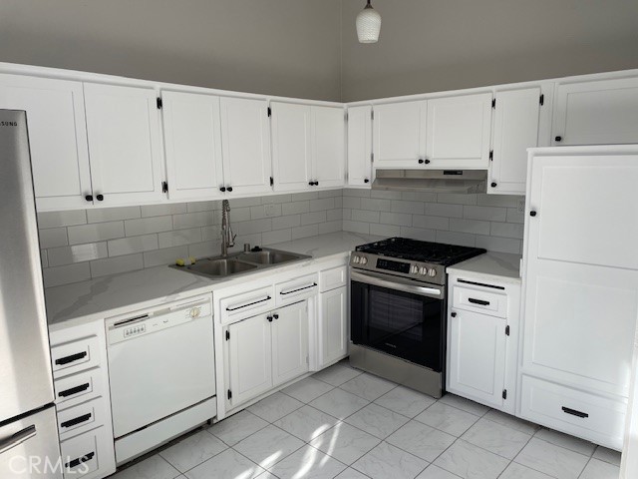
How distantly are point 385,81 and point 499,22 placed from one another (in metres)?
1.10

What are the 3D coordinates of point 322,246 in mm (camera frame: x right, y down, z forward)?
(29, 63, 4023)

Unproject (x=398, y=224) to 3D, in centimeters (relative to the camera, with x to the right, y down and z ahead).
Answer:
(72, -14, 437)

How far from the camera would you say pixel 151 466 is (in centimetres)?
273

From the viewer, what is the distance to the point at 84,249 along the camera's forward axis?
2986 mm

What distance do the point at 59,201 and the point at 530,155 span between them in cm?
267

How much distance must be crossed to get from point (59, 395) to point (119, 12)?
91.6 inches

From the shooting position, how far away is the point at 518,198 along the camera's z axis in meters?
3.61

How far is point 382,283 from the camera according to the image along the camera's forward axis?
3.63 meters

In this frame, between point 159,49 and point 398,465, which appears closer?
point 398,465

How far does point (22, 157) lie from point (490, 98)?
9.38ft

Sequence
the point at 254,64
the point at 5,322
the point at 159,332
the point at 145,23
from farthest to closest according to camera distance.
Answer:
the point at 254,64 > the point at 145,23 > the point at 159,332 > the point at 5,322

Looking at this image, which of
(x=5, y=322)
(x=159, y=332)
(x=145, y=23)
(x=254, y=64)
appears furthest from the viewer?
(x=254, y=64)

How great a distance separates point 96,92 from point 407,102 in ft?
7.36

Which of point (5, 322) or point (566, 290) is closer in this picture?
point (5, 322)

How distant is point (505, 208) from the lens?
3.68 m

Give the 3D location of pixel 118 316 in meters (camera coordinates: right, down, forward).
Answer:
(-1.06, 0.41, 2.52)

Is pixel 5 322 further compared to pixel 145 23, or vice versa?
pixel 145 23

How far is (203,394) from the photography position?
298 cm

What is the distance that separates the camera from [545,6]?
3430mm

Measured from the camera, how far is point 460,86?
3938 millimetres

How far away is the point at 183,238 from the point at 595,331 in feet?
8.96

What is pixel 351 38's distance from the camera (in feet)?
15.1
